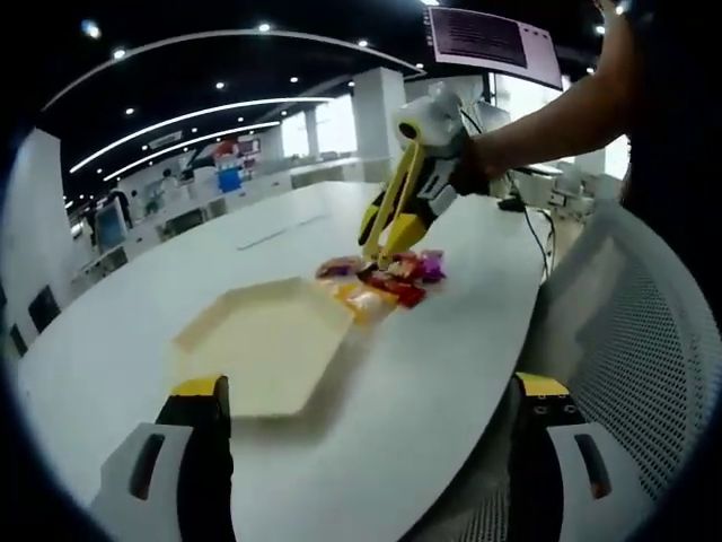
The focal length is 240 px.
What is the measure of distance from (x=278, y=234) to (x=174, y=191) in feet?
6.62

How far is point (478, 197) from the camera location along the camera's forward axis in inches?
30.02

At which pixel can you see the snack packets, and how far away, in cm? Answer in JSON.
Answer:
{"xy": [384, 280], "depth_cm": 32.3}

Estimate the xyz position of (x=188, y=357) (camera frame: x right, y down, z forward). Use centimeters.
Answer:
(-21.5, 9.7, 21.1)

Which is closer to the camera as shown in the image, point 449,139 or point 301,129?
point 449,139

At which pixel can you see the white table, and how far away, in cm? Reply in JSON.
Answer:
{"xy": [451, 373], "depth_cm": 19.8}

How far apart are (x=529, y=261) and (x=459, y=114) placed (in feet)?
0.94

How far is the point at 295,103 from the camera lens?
4.78 metres

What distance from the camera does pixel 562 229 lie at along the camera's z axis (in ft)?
7.73

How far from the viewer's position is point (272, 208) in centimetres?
88.4

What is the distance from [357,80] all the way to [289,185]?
10.102 feet

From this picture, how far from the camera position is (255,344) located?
0.24 metres

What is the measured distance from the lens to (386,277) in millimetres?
328

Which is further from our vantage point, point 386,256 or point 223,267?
point 223,267

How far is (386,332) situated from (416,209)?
13.3 cm

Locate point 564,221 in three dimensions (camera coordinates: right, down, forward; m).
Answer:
(2.943, -0.807, 2.629)

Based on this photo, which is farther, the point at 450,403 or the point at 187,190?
the point at 187,190

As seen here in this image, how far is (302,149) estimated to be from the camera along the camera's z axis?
212.83 inches

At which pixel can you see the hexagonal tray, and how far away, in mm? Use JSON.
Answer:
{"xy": [265, 344], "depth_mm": 241}

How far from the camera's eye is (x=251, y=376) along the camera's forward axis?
20.2 cm
